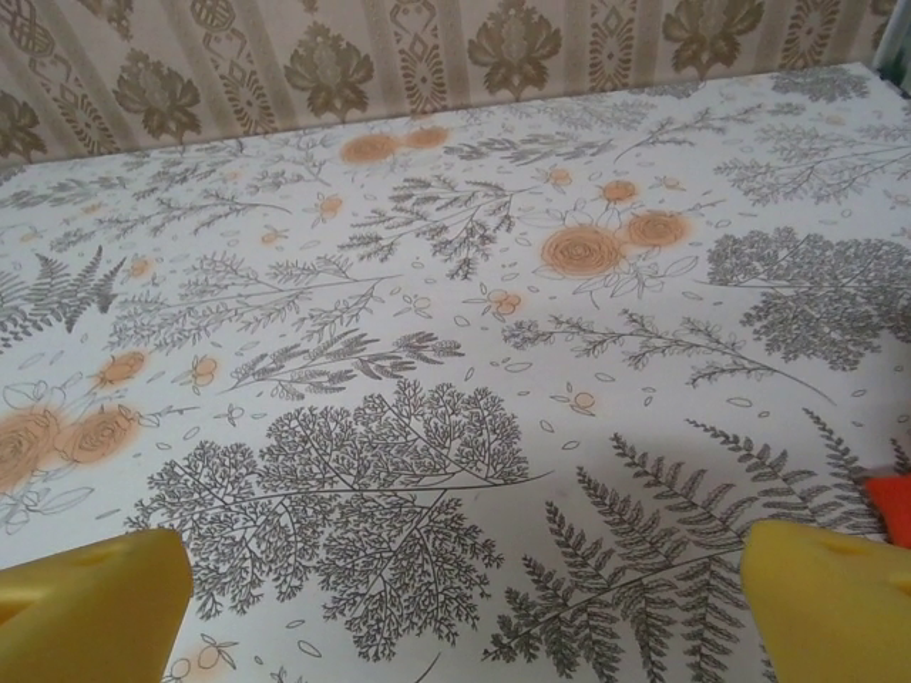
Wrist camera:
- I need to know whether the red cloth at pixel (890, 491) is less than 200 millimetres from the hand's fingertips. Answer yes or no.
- Yes.
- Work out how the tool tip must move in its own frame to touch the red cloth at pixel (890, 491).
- Right by 136 millimetres, down by 45 millimetres, forward by 67 millimetres.
